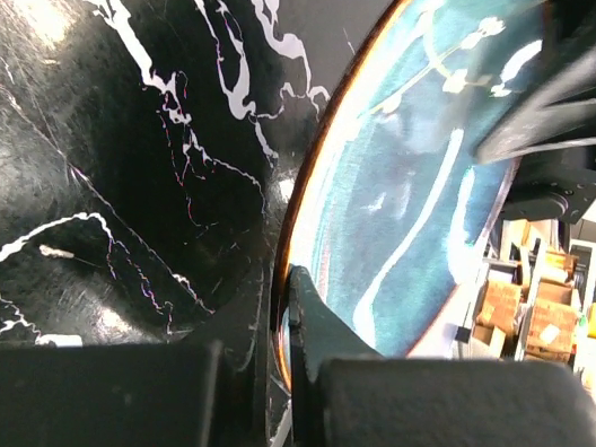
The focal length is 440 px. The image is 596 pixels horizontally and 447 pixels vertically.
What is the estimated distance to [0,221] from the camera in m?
0.115

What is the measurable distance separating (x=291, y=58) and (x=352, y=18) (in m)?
0.074

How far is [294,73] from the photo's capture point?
22.2cm

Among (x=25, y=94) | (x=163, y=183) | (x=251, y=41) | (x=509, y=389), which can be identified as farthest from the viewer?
(x=251, y=41)

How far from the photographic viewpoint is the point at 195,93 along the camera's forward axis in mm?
167

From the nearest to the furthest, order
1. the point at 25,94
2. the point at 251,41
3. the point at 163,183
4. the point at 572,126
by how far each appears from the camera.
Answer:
1. the point at 25,94
2. the point at 163,183
3. the point at 251,41
4. the point at 572,126

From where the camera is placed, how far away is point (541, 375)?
3.3 cm

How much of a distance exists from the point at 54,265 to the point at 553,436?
0.136 m

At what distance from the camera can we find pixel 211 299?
199 mm

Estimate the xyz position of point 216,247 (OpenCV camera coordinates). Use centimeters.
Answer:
(-3.6, 1.1, 19.5)

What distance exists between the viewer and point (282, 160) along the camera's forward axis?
22.8cm

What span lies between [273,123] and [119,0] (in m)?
0.095

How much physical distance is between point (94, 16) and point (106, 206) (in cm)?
5.8

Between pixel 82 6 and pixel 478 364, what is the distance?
0.453ft

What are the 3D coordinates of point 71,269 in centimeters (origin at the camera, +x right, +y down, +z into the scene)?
(-7.1, 1.4, 13.6)

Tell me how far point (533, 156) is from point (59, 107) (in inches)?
15.29

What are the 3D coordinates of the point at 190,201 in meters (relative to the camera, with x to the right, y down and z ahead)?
(-0.043, -0.009, 0.176)

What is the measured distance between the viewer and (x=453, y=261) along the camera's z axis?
0.271 metres

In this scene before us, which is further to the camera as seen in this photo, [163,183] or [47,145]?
[163,183]

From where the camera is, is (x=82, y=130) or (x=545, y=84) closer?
(x=82, y=130)

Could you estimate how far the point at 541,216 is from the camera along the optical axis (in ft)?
1.321

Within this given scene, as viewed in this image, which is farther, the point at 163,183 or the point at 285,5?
the point at 285,5

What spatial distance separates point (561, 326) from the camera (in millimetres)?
3413
